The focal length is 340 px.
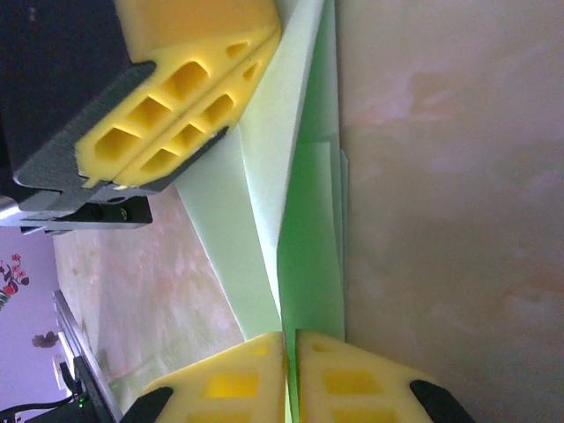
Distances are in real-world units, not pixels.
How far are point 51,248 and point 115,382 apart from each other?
15.23 inches

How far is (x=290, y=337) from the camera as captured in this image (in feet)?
0.289

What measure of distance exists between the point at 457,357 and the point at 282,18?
3.42 inches

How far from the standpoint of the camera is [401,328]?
7.5 centimetres

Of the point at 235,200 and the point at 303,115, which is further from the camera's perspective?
the point at 235,200

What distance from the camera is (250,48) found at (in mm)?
84

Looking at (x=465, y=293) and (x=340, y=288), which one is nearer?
(x=465, y=293)

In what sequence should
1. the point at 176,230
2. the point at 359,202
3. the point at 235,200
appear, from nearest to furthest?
the point at 359,202 → the point at 235,200 → the point at 176,230

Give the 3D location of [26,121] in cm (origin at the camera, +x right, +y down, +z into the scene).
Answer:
(-5.2, -1.8, 6.8)

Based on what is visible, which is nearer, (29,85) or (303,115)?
(29,85)

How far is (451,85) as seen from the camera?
6.1cm

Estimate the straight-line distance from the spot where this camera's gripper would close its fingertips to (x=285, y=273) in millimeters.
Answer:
20

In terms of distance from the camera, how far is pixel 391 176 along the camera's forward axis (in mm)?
73

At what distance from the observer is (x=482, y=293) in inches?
2.42

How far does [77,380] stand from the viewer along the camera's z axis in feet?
1.406

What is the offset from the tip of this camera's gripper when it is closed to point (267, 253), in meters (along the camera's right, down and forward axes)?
(-0.007, -0.024, 0.009)

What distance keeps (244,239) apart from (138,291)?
5.37 inches

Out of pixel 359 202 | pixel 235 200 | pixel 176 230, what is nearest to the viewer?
pixel 359 202

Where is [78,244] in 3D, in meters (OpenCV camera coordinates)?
(-0.222, 0.035, 0.367)

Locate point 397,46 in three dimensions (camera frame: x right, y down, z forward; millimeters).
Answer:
(23, -33, 68)

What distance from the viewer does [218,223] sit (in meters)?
0.127

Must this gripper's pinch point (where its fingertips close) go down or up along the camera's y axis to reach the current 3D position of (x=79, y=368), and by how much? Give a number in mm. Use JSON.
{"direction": "down", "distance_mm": 159}

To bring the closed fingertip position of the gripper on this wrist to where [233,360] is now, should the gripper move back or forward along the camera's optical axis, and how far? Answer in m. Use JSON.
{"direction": "back", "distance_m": 0.019}

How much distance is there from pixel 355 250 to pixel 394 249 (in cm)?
1.1

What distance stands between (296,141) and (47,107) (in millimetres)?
55

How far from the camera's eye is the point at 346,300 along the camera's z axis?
86mm

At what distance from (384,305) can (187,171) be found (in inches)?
3.69
